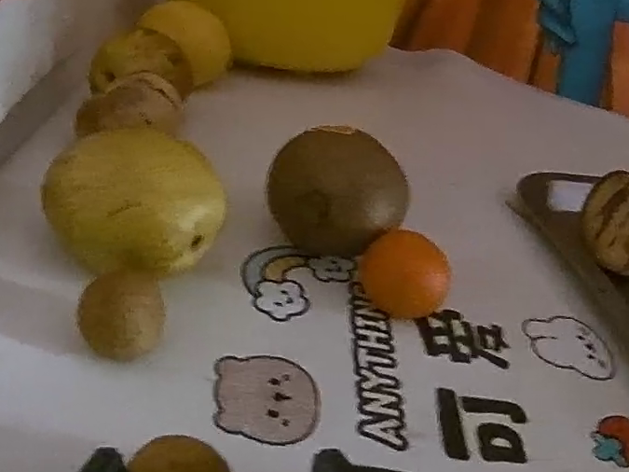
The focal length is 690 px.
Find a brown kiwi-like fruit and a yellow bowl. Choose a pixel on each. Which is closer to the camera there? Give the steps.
Brown kiwi-like fruit: at (337, 191), depth ≈ 24.9 cm
Yellow bowl: at (295, 9), depth ≈ 41.7 cm
Depths: 24.9 < 41.7
Closer: brown kiwi-like fruit
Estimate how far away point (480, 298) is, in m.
0.269
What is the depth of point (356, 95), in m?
0.456
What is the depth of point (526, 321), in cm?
26.0
